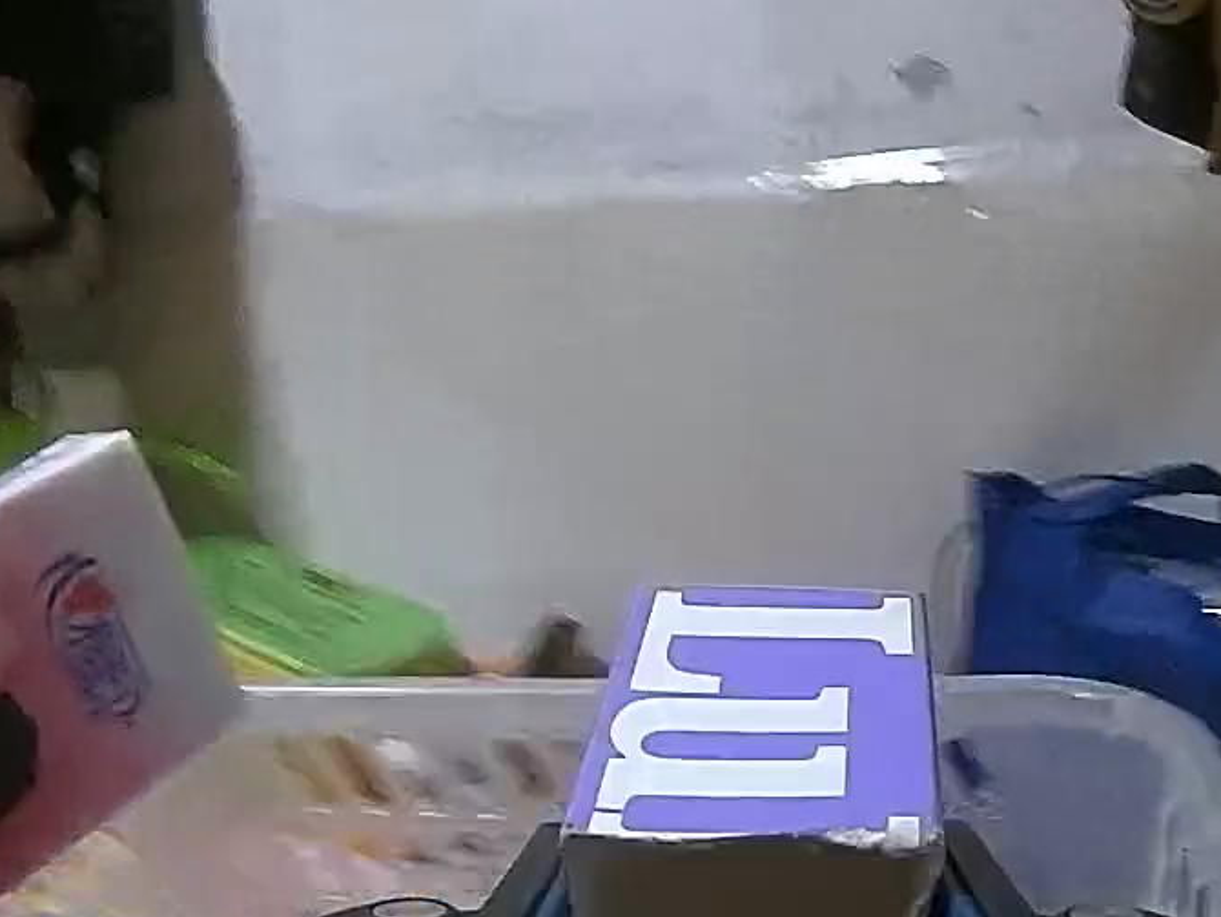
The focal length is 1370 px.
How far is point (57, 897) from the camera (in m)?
0.286
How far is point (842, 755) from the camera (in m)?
0.122
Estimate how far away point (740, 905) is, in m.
0.114
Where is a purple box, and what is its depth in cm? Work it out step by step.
Location: (753, 815)
Opposite edges: (565, 819), (938, 840)
Apparent size = √((938 − 565)² + (840 − 819)²) = 374 px
True size ≈ 3.2 cm
Depth = focal length × true size ÷ apparent size = 1370 × 3.2 ÷ 374 = 11.7 cm
